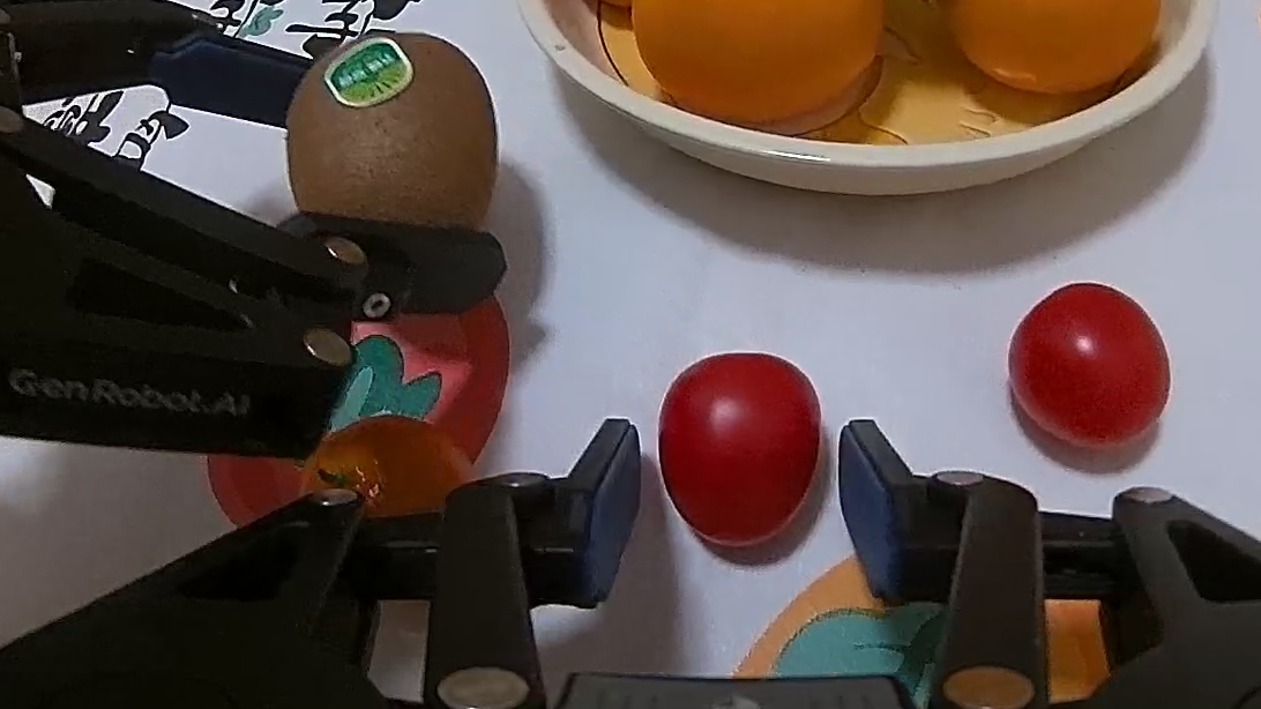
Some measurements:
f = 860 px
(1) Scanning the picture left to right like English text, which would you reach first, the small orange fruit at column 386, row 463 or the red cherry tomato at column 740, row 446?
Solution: The small orange fruit
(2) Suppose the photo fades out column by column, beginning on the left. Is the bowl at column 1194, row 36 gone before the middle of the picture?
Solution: No
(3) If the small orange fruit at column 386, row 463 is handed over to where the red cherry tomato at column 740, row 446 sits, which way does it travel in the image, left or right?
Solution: Right
